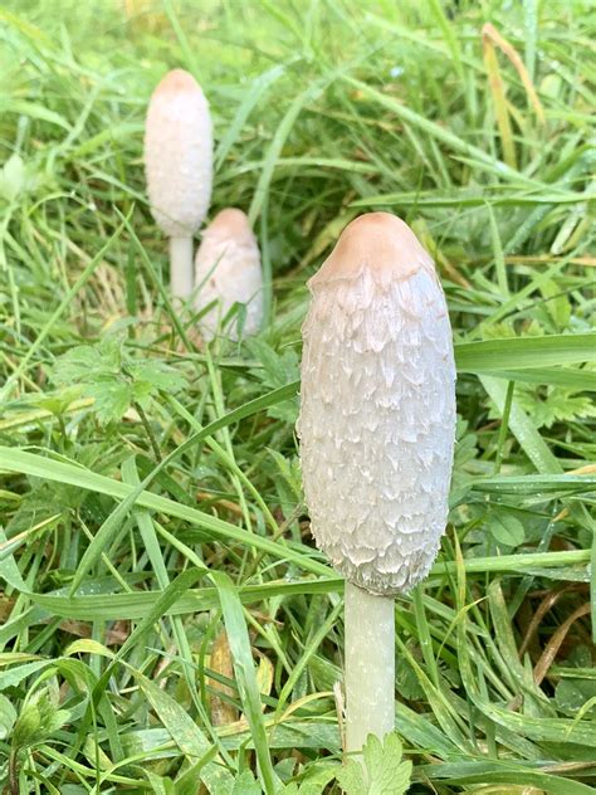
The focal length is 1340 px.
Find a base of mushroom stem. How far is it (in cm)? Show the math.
Position in the image: (369, 666)
Edge pixels: (360, 750), (367, 591)
Size in the image = sqrt((367 - 360)**2 + (750 - 591)**2) = 159 px
Real size ~ 4.4 cm
Distance from the camera = focal length * real size / size in the image = 1340 * 4.4 / 159 = 37.1 cm
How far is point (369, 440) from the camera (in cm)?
33.5
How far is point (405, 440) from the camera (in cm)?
33.5
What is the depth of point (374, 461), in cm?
33.6
